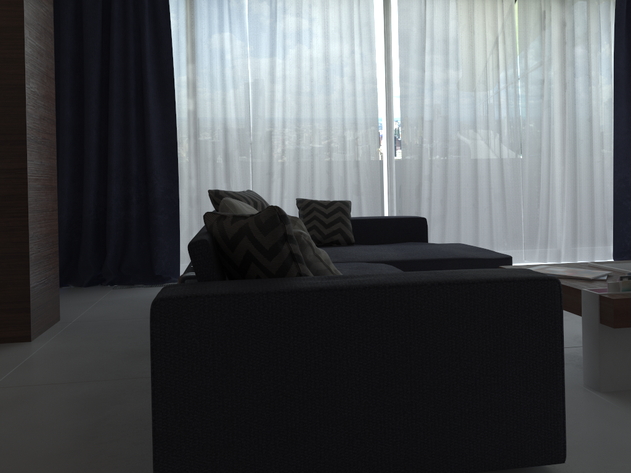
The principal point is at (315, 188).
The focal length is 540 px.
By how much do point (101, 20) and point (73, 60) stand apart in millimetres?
392

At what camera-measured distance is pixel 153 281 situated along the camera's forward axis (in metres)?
4.37

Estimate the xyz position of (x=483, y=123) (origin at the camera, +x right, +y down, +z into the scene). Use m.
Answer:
(1.49, -0.57, 4.84)

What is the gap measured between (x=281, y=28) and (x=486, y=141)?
2046 millimetres

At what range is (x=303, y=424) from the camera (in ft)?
4.14

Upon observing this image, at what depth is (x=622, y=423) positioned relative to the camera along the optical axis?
1.65m

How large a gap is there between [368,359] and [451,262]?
2.10 m

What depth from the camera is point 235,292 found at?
1246 mm

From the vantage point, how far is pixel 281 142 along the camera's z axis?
4.61 meters

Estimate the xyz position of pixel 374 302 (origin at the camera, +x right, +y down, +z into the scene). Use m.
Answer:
(0.14, 0.27, 1.29)

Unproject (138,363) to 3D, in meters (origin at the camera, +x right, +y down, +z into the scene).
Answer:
(-0.76, 0.75, 2.33)

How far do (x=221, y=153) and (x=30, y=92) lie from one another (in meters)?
1.91

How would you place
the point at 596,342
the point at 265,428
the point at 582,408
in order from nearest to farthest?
the point at 265,428 → the point at 582,408 → the point at 596,342

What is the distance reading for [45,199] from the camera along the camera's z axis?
2966 mm

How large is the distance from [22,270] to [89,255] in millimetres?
1602

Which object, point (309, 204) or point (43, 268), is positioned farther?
point (309, 204)

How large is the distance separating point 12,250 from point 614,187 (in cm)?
484

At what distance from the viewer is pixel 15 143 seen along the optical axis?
8.90 feet

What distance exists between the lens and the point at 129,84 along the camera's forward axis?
4350 mm

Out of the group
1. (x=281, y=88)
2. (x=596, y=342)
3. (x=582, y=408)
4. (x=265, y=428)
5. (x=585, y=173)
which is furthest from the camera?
(x=585, y=173)

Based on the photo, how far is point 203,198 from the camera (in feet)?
14.8

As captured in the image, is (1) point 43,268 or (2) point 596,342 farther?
(1) point 43,268

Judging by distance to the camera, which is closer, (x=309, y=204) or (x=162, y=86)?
(x=309, y=204)
